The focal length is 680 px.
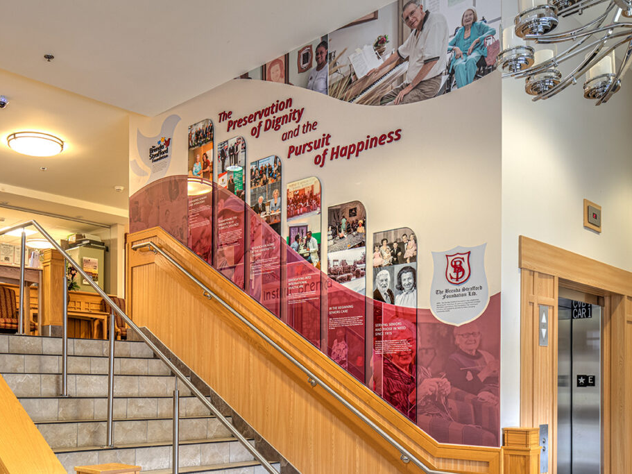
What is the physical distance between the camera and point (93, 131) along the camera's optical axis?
306 inches

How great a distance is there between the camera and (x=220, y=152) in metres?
6.08

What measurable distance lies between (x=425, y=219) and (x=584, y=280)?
144cm

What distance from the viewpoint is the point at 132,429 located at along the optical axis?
485 cm

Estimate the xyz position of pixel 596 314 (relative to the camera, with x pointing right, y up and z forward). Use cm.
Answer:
(235, -65, 562)

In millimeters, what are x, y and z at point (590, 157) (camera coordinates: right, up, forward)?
(2144, 624, 5248)

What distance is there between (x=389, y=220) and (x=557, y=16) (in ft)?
7.57

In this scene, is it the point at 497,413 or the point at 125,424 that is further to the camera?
the point at 125,424

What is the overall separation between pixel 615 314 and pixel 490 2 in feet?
9.43

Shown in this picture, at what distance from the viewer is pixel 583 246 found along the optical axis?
4.98 metres

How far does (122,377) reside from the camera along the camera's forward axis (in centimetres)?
540

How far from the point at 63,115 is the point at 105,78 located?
4.85ft

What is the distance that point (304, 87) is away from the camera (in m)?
5.39

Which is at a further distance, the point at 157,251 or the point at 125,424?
the point at 157,251

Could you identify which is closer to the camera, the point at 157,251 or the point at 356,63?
the point at 356,63

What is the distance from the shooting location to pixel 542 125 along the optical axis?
15.0 feet

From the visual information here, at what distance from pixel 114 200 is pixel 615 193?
26.3ft

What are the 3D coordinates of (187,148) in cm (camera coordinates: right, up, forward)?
(-123, 84, 647)

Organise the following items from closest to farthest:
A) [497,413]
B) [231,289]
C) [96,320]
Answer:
[497,413] → [231,289] → [96,320]

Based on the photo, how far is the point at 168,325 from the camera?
6316 millimetres

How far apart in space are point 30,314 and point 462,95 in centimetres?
683

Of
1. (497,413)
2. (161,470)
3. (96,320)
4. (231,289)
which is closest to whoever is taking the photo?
(497,413)

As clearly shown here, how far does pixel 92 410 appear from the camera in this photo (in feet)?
16.3
